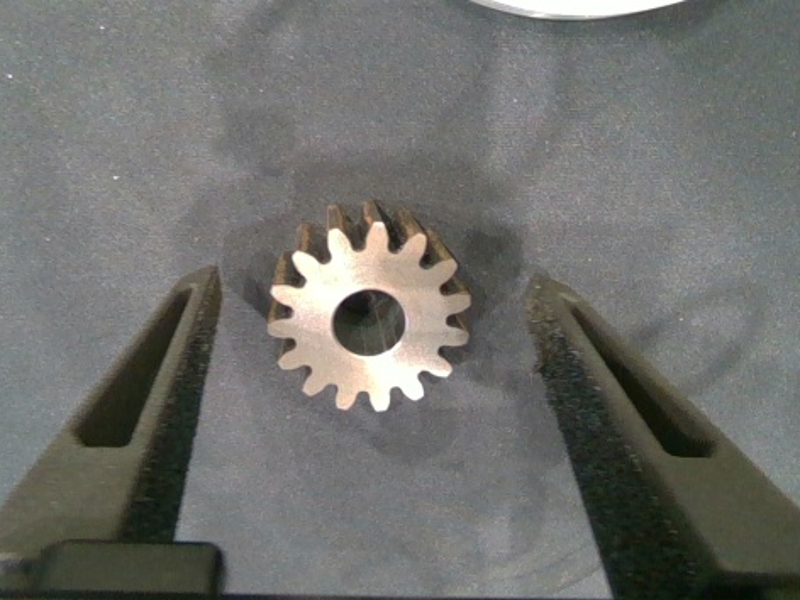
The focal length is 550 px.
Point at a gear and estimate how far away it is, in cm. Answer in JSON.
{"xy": [363, 272], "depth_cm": 10.8}
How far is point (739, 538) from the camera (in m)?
0.065
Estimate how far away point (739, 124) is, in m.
0.125
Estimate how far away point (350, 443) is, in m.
0.156
